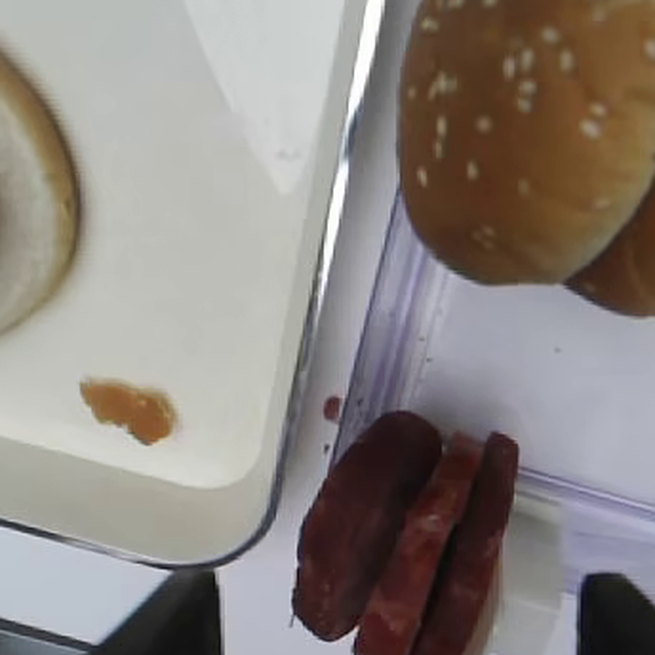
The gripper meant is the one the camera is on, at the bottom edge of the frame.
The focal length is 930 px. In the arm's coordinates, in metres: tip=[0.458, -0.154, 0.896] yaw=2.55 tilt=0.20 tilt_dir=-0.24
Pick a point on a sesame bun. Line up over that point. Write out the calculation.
Sesame bun: pixel (545, 65)
Spot straight below the gripper: (492, 308)
Error right in the picture ≈ 0.012 m
Error up in the picture ≈ 0.067 m
Picture right, in the arm's axes = (cos(yaw), sin(yaw)) = (cos(2.55), sin(2.55)) = (-0.830, 0.558)
Picture up, in the arm's axes = (-sin(yaw), cos(yaw)) = (-0.558, -0.830)
Move = error right * picture right + error up * picture up = 0.012 * (-0.830, 0.558) + 0.067 * (-0.558, -0.830) = (-0.047, -0.049) m
New position = tip + move = (0.458, -0.154) + (-0.047, -0.049) = (0.411, -0.203) m
Distance to move = sqrt((-0.047)^2 + (-0.049)^2) = 0.068 m
Already lined up (within 0.02 m)? 0.068 >= 0.02, so no
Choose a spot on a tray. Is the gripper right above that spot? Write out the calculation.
Tray: pixel (212, 168)
Spot straight below the gripper: (492, 308)
Error right in the picture ≈ -0.067 m
Error up in the picture ≈ 0.032 m
Picture right, in the arm's axes = (cos(yaw), sin(yaw)) = (cos(2.55), sin(2.55)) = (-0.830, 0.558)
Picture up, in the arm's axes = (-sin(yaw), cos(yaw)) = (-0.558, -0.830)
Move = error right * picture right + error up * picture up = -0.067 * (-0.830, 0.558) + 0.032 * (-0.558, -0.830) = (0.038, -0.064) m
New position = tip + move = (0.458, -0.154) + (0.038, -0.064) = (0.496, -0.218) m
Distance to move = sqrt(0.038^2 + (-0.064)^2) = 0.074 m
Lined up (within 0.02 m)? 0.074 >= 0.02, so no
